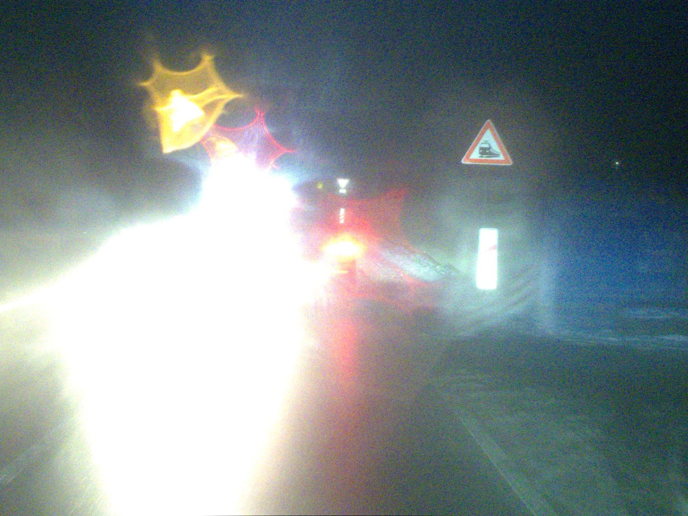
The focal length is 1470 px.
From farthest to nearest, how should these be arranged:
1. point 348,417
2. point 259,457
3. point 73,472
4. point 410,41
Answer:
point 410,41
point 348,417
point 259,457
point 73,472

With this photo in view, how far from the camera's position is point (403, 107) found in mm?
24490

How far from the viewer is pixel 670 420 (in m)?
12.3

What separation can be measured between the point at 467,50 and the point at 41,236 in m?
7.77

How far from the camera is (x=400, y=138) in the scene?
24619mm

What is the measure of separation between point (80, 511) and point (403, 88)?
17.3 m

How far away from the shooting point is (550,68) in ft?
79.1

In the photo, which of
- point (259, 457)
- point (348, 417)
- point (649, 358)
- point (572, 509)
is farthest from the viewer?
point (649, 358)

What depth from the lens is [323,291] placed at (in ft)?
80.9

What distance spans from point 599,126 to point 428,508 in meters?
16.8

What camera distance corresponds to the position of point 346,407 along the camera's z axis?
12540 mm

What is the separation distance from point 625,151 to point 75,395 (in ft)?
45.1

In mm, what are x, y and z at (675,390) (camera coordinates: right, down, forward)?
(3320, 1320, 14804)

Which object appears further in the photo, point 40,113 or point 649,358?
point 40,113

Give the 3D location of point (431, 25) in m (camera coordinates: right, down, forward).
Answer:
(1.46, -3.82, 24.37)

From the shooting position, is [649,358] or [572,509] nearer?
[572,509]

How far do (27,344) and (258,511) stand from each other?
57.2 feet

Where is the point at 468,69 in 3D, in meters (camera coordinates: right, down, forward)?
(2.05, -3.09, 24.36)

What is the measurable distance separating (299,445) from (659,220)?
49.8 ft

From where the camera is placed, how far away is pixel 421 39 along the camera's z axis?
24.4 metres

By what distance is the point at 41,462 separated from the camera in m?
9.63

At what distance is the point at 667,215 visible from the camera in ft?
79.5
